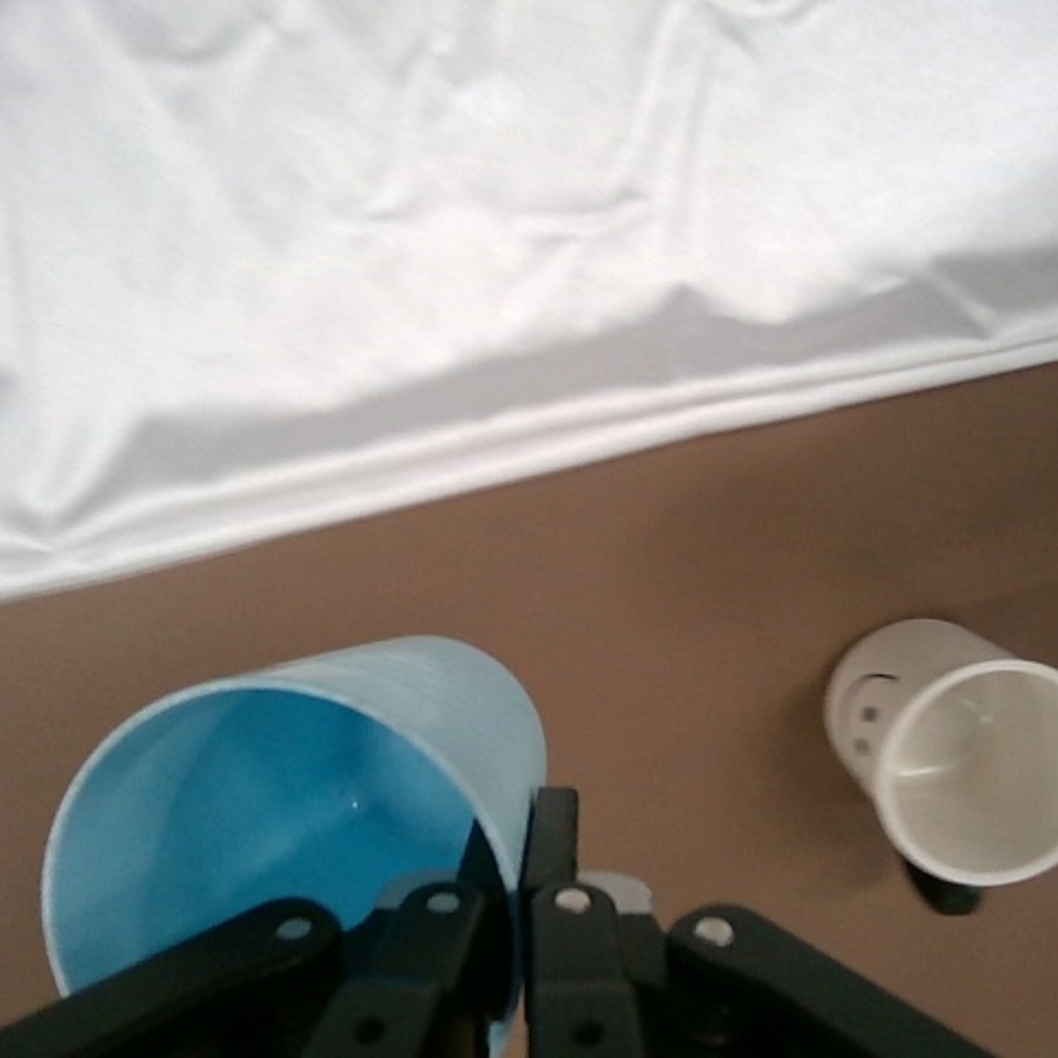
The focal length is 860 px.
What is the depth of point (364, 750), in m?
0.204
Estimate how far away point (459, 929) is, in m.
0.112
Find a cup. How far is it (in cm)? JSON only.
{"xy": [979, 750], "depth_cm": 40.8}
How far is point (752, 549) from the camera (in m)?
0.406
